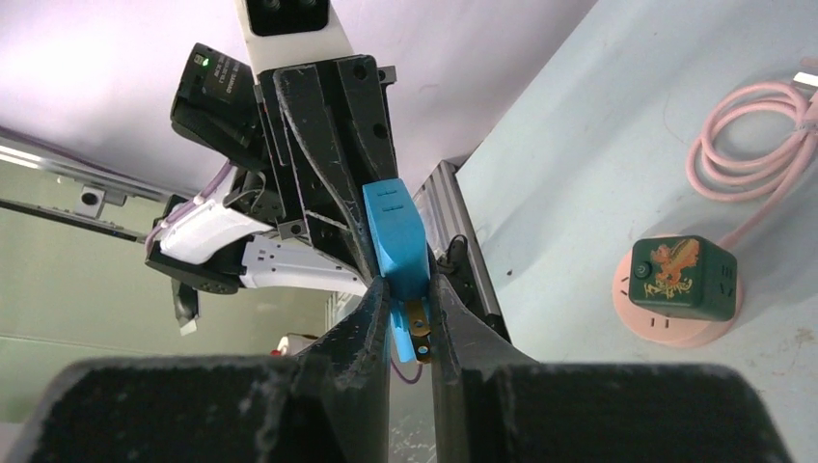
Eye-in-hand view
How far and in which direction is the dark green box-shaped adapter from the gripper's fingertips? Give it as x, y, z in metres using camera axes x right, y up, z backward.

(0.204, -0.010, -0.159)

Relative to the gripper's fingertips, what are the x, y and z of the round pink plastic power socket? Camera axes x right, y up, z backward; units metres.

(0.226, -0.069, -0.208)

